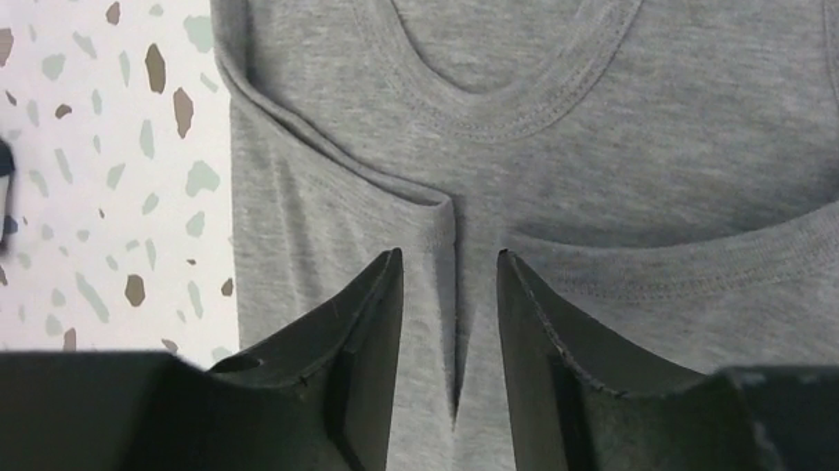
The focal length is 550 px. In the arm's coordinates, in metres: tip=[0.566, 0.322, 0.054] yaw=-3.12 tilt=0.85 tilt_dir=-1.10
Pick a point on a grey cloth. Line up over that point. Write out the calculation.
Grey cloth: pixel (597, 66)
Where the gripper would land: (492, 242)
Gap right in the image: about 0.033 m
Gap up in the image: about 0.053 m
Image right, in the arm's axes = (cos(yaw), sin(yaw)) = (cos(-3.12), sin(-3.12)) = (-1.000, -0.022)
Image up, in the arm's axes = (-sin(yaw), cos(yaw)) = (0.022, -1.000)
Move = gap right * image right + gap up * image up = 0.033 * (-1.000, -0.022) + 0.053 * (0.022, -1.000) = (-0.032, -0.054) m
Target = tip + move = (0.566, 0.322) + (-0.032, -0.054) = (0.534, 0.268) m
Length of the move = sqrt((-0.032)^2 + (-0.054)^2) = 0.063 m
Lined up already (within 0.02 m)? 0.063 >= 0.02, so no
